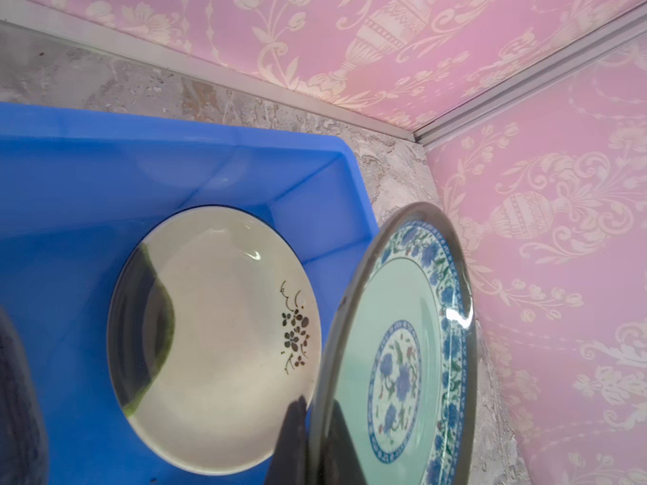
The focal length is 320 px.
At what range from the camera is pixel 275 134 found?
189mm

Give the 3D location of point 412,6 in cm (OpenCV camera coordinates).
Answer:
(9.2, -22.9, 32.9)

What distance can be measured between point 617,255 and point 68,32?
0.722 m

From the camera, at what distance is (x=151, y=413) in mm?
159

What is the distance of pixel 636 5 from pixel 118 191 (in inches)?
26.54

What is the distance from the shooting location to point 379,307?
0.127 m

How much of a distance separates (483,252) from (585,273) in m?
0.156

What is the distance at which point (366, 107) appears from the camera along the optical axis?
0.507m

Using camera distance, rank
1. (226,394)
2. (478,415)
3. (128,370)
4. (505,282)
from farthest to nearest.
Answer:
(505,282) > (478,415) > (226,394) > (128,370)

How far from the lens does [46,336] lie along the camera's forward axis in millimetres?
161

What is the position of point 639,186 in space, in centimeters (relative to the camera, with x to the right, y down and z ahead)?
(47.2, -7.9, 48.8)

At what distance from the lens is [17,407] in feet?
0.415

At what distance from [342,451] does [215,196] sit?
7.19 inches

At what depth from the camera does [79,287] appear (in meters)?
0.177

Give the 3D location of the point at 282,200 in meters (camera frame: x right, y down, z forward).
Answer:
(-0.036, -0.035, 0.282)

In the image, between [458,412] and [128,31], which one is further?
[128,31]

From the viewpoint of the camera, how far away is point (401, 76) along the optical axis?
0.450 m

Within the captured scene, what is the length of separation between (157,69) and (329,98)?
24.9cm

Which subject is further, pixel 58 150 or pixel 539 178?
pixel 539 178

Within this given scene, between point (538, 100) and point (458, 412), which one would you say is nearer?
point (458, 412)

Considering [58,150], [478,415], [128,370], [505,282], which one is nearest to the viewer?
[58,150]

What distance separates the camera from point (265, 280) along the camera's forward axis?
9.92 inches

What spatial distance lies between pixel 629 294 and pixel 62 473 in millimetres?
693
